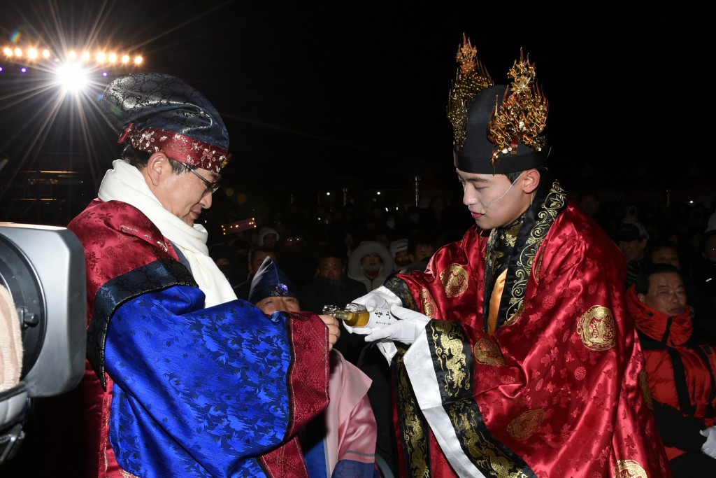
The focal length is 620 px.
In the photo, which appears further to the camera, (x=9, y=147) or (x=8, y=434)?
(x=9, y=147)

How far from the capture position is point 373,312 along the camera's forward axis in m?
2.86

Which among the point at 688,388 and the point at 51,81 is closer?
the point at 688,388

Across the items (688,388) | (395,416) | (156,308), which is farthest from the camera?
(688,388)

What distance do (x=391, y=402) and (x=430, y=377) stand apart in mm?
803

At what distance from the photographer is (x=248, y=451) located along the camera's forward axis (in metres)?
2.00

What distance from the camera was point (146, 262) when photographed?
201 cm

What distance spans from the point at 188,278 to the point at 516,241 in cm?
158

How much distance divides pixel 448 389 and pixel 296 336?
30.7 inches

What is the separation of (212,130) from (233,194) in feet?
52.2

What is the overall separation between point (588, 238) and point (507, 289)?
43 cm

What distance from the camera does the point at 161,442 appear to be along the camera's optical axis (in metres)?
2.02

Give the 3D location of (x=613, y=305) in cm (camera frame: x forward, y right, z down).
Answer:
(257, 105, 27)

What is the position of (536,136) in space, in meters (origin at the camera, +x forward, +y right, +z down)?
(2.89, 0.83, -0.47)

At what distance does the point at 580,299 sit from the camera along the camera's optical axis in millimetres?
2562

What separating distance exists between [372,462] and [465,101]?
211cm

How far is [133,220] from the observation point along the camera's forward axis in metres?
2.11

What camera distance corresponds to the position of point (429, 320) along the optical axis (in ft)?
8.95

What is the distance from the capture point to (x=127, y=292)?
1935 millimetres

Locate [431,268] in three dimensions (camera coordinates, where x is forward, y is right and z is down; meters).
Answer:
(3.46, 0.41, 0.16)

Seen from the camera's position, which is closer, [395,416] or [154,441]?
[154,441]

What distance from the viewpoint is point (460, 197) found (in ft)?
42.8

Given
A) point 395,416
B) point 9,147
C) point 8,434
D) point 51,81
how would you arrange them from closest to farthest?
point 8,434 → point 395,416 → point 9,147 → point 51,81
